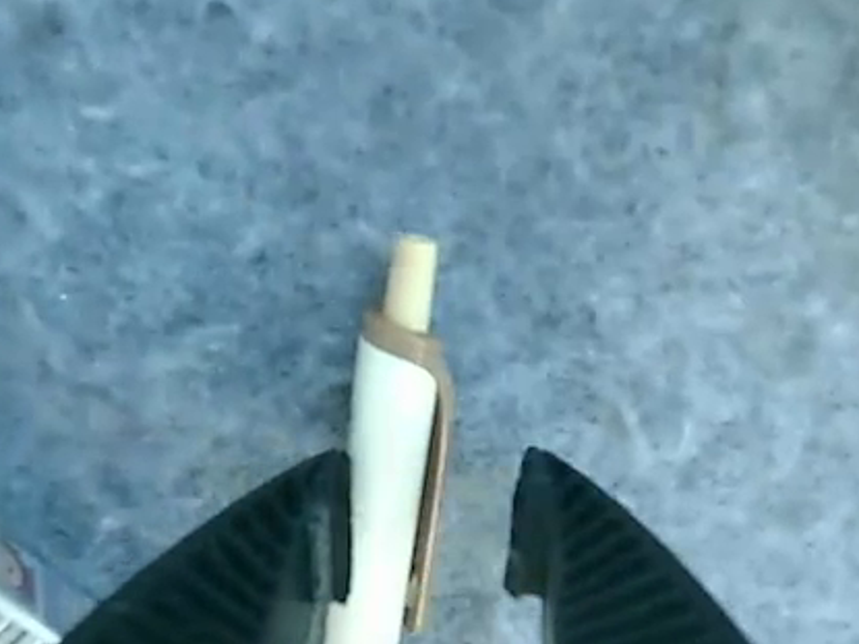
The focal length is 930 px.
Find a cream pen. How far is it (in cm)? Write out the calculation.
Position in the image: (392, 427)
Opposite edges: (351, 514), (435, 524)
Apparent size = sqrt((435 - 351)**2 + (524 - 514)**2) = 85 px
Real size ~ 1.1 cm
Depth = focal length * real size / apparent size = 930 * 1.1 / 85 = 12.0 cm
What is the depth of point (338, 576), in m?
0.116
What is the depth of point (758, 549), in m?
0.134
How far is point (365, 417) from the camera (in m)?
0.116
